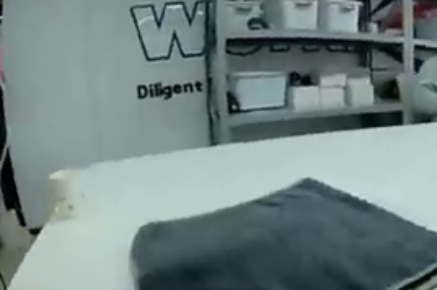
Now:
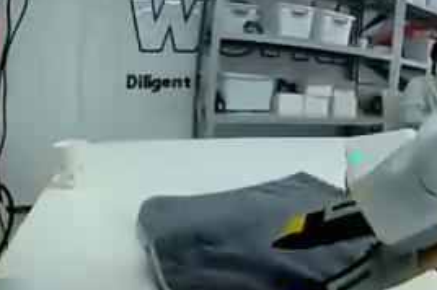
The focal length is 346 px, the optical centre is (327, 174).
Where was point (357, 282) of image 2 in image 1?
moved
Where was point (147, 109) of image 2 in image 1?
[161, 118]
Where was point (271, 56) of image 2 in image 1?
[281, 50]
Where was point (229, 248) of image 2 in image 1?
[223, 282]
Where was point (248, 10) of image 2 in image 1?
[251, 7]
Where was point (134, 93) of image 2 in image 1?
[146, 103]
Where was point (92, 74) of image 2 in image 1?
[101, 88]
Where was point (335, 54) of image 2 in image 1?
[345, 42]
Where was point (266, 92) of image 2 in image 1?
[279, 87]
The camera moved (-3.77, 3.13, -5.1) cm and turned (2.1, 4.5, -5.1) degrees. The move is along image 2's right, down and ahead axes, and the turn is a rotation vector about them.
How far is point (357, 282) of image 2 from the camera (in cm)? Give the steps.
Match in image 1: it moved, so can't triangulate
Depth by eye: about 24.0 cm
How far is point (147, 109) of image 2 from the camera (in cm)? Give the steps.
Match in image 1: (161, 118)
Lens distortion: too large to triangulate
Depth by eye: about 242.9 cm
